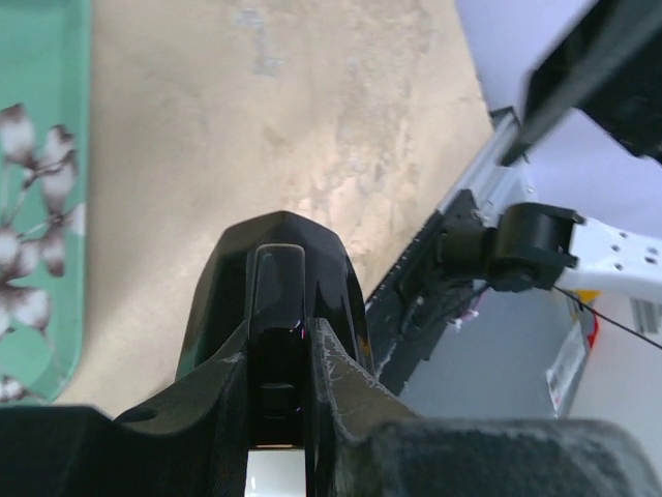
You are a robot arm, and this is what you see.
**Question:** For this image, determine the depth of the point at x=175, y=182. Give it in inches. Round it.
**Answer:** It's about 12in away.

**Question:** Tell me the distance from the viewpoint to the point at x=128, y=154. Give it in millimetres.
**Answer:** Depth: 292mm.

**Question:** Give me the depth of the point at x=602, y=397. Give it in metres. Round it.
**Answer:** It's roughly 2.58m from the lens.

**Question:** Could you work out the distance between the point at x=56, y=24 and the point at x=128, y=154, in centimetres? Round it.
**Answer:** Estimated: 8cm.

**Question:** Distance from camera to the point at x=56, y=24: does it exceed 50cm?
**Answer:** No

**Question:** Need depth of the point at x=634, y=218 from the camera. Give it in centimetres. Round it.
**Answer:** Estimated at 71cm.

